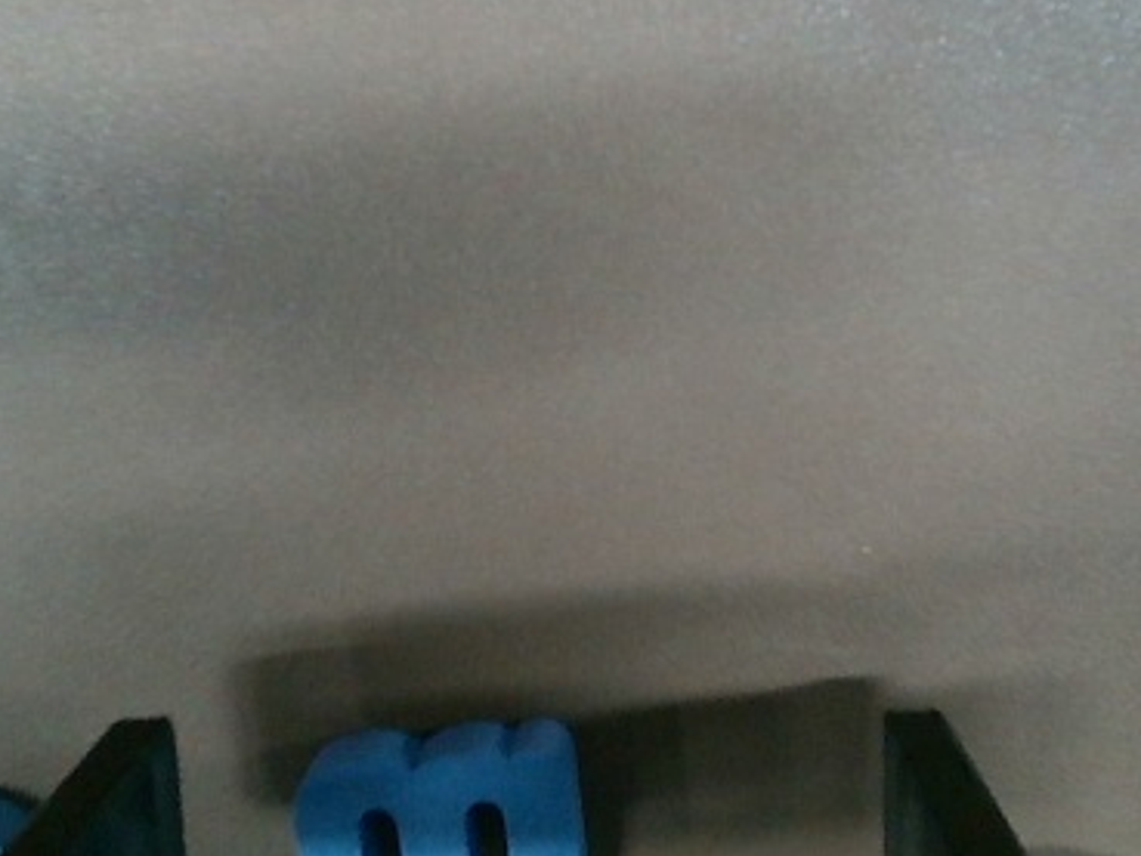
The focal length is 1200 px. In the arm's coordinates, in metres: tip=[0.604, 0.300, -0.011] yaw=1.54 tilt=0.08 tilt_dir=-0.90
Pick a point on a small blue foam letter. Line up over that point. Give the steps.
Small blue foam letter: at (440, 817)
Going straight down, the gripper lands at: (534, 730)
Error right in the picture ~ -0.010 m
Error up in the picture ~ -0.002 m
Picture right, in the arm's axes = (cos(yaw), sin(yaw)) = (cos(1.54), sin(1.54)) = (0.031, 1.000)
Picture up, in the arm's axes = (-sin(yaw), cos(yaw)) = (-1.000, 0.031)
Move = error right * picture right + error up * picture up = -0.010 * (0.031, 1.000) + (-0.002) * (-1.000, 0.031) = (0.002, -0.010) m
New position = tip + move = (0.604, 0.300) + (0.002, -0.010) = (0.606, 0.290) m
Length of the move = sqrt(0.002**2 + (-0.010)**2) = 0.010 m
Lined up before moving (within 0.02 m)? 0.010 < 0.02, so yes
